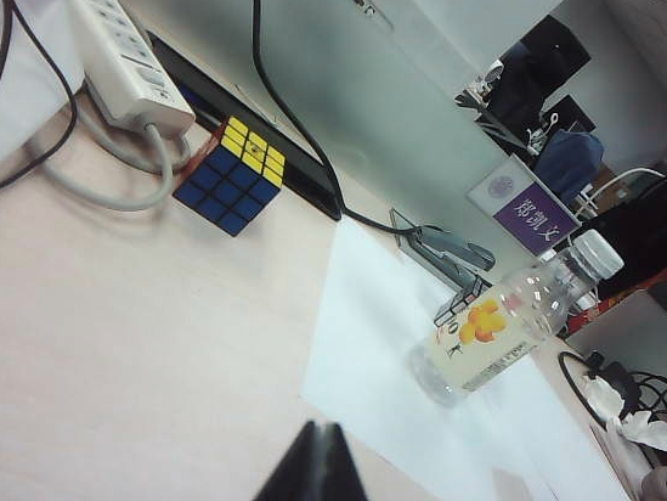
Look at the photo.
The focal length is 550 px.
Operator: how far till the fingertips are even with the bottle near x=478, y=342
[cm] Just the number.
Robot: 30.4
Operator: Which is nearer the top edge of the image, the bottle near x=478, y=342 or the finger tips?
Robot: the bottle near x=478, y=342
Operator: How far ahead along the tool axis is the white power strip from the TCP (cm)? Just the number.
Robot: 31.0
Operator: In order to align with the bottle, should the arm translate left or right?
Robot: right
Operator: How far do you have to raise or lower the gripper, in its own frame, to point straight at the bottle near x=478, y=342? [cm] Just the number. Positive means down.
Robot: 25.6
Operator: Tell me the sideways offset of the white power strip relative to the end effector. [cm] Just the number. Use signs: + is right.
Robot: -15.8
